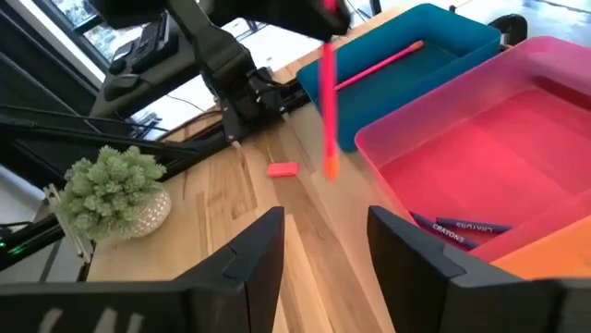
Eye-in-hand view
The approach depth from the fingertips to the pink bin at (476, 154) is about 24.5 centimeters.
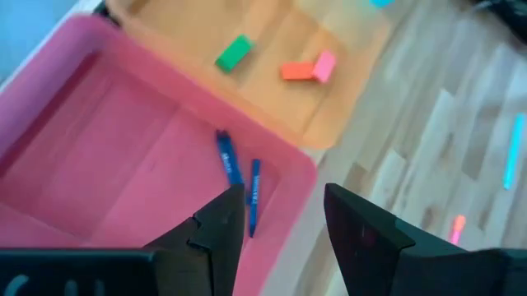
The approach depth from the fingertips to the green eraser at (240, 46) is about 23.6 centimeters.
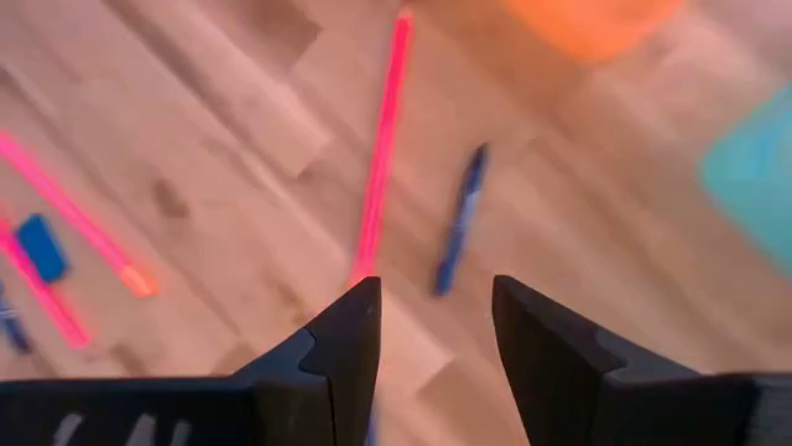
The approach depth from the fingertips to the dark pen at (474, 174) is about 13.0 centimeters.
